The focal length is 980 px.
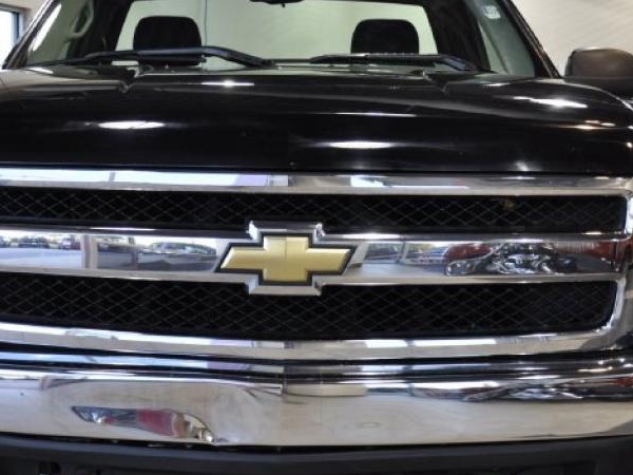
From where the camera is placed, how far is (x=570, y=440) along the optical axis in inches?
63.2

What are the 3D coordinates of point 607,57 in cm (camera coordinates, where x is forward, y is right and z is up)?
(249, 72, 44)

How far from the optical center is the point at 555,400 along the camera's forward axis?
1588 millimetres

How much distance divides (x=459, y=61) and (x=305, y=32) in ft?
2.47

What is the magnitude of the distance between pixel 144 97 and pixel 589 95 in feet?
2.68

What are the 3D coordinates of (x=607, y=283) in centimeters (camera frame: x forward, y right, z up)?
(168, 49, -8)

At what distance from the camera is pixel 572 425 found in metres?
1.60

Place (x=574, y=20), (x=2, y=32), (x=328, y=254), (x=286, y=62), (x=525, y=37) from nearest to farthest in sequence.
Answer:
(x=328, y=254), (x=286, y=62), (x=525, y=37), (x=2, y=32), (x=574, y=20)

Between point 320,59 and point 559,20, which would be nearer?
point 320,59

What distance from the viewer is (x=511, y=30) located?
2757 mm

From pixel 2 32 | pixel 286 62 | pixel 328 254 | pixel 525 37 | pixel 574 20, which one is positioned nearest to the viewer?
pixel 328 254

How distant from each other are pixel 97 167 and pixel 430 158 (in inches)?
21.0

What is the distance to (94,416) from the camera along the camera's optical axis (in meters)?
1.53

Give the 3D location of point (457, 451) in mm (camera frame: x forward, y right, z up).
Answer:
(1569, 224, -341)

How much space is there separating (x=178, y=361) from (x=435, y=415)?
42 cm

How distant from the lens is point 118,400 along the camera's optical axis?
1.52 m

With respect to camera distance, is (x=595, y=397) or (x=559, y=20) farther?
(x=559, y=20)

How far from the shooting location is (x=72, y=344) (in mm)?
1573

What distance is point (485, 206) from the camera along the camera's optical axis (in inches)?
64.2

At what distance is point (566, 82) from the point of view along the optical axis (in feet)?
6.82

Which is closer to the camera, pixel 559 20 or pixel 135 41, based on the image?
pixel 135 41

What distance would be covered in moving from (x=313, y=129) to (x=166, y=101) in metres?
0.26

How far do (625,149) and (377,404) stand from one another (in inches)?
23.5
